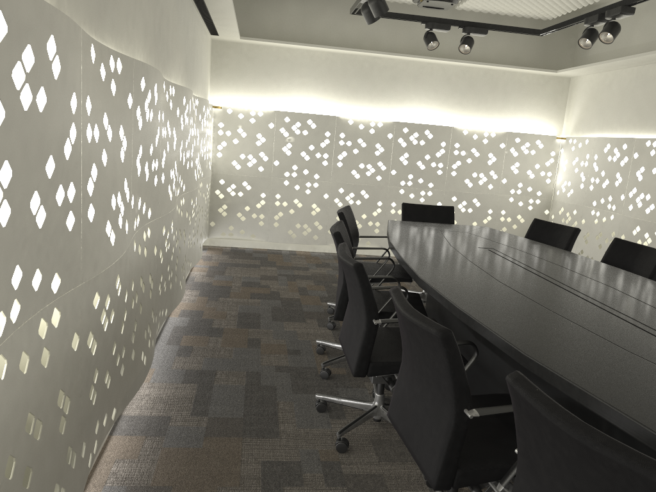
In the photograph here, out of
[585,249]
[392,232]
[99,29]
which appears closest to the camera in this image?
[99,29]

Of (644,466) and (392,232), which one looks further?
(392,232)

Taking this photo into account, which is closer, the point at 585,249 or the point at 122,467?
the point at 122,467

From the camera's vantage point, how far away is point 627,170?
4846 mm

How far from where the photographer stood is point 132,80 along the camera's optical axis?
77.7 inches

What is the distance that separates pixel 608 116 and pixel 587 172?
1.78ft

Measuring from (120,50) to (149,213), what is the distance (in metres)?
0.93

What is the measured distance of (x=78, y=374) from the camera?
1543 millimetres

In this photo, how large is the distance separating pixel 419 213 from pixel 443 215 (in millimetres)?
192

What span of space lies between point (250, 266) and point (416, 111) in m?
2.36

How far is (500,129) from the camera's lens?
235 inches

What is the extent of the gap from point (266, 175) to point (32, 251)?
4490 mm

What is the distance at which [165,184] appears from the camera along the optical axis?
2775mm

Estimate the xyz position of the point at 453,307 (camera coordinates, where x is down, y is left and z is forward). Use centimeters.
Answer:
(22, -45, 202)

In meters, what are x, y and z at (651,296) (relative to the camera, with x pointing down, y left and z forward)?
(0.21, -1.36, 2.39)

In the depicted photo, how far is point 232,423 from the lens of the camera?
2.36 meters

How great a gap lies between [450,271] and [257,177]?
341 centimetres

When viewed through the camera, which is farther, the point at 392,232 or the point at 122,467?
the point at 392,232

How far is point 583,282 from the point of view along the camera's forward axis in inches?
101

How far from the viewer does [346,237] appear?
310cm

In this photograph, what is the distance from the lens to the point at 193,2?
12.7 feet

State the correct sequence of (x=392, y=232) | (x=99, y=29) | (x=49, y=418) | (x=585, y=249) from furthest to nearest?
(x=585, y=249) > (x=392, y=232) > (x=99, y=29) > (x=49, y=418)

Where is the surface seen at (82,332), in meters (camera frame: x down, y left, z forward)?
(0.24, 0.67, 1.56)
